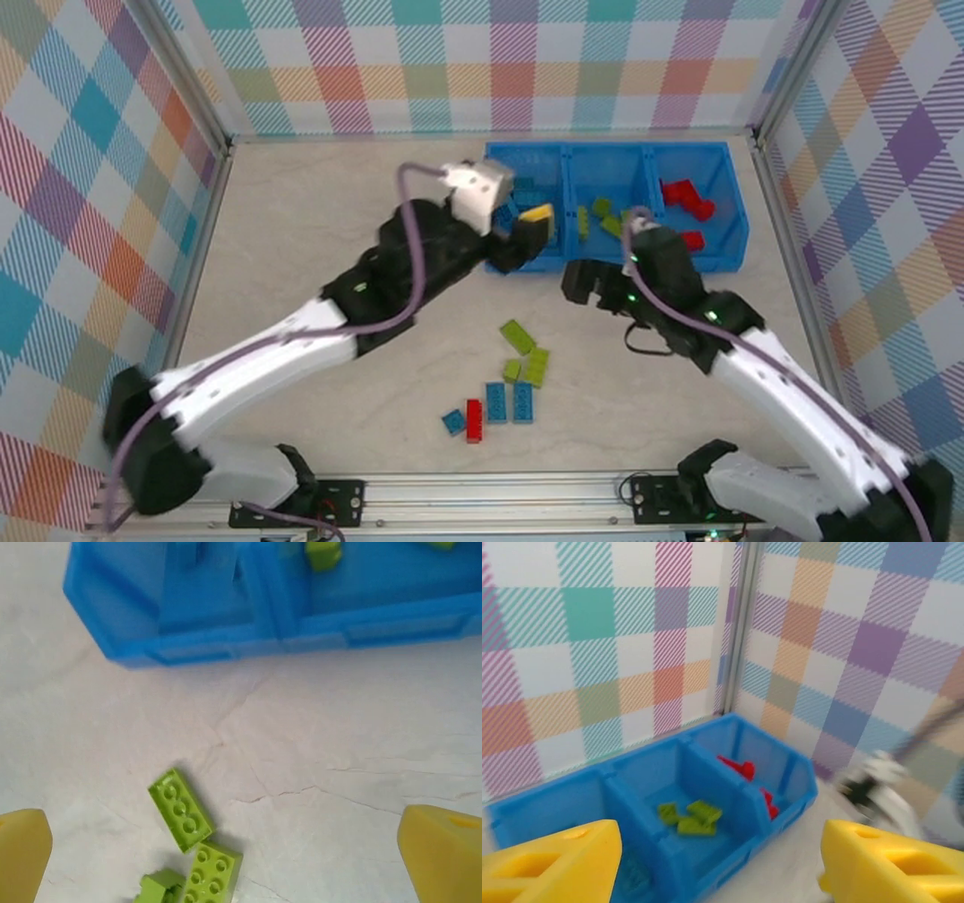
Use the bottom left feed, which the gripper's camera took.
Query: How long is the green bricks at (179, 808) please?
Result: 6.2cm
